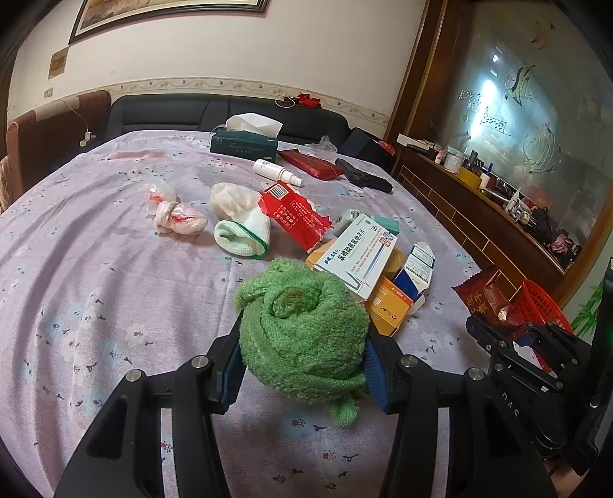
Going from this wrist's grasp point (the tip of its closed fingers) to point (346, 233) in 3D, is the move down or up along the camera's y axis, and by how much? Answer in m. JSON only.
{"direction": "up", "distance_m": 0.055}

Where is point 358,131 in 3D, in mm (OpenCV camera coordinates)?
(338, -771, 1309)

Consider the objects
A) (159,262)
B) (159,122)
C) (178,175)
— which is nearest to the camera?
(159,262)

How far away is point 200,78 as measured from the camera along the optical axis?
1253 mm

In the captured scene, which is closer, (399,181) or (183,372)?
(183,372)

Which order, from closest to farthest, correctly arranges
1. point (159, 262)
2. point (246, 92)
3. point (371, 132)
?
point (159, 262) → point (246, 92) → point (371, 132)

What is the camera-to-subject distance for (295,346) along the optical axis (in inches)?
3.07

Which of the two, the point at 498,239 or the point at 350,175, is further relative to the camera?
the point at 498,239

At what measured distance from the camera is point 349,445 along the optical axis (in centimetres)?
11.2

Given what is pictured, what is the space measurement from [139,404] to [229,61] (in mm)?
1941

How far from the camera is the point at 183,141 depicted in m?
0.50

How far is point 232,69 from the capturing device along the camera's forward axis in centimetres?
126.9

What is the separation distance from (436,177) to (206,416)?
1.15 meters

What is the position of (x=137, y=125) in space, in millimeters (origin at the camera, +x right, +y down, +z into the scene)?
(-1168, -902, 1137)

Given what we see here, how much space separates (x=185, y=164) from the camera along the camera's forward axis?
0.38m

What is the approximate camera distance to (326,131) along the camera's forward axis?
4.755 feet

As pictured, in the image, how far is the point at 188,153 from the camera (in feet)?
1.42

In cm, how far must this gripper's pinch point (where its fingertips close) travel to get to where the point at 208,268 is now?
12.0

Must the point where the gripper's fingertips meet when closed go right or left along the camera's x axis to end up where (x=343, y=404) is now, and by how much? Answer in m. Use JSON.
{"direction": "right", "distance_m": 0.019}

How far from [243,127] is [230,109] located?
109.9cm

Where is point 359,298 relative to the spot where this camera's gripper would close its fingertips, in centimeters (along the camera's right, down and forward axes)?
(4.1, -0.2, 4.2)

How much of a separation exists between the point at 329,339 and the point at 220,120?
1589 millimetres

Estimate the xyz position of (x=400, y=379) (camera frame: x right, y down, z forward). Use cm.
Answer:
(3.2, 4.2, 6.7)

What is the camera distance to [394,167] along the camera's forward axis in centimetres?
136.6

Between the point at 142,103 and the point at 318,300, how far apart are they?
1.88 m

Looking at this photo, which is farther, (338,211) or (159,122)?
(159,122)

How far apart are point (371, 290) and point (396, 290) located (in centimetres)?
4.6
